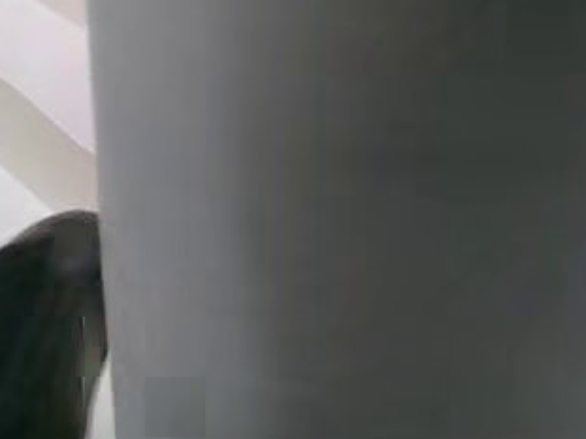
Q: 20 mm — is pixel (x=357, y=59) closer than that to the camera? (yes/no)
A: No.
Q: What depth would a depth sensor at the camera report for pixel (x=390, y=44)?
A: I'd say 51 mm.
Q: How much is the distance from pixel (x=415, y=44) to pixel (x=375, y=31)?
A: I'd say 3 mm.
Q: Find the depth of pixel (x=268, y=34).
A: The depth is 50 mm.
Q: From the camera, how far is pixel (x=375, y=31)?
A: 51 mm.
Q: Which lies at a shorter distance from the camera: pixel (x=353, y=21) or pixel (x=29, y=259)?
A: Pixel (x=353, y=21).
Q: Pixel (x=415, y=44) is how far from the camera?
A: Somewhere near 52 mm.
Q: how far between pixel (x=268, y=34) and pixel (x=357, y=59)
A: The distance is about 6 mm.
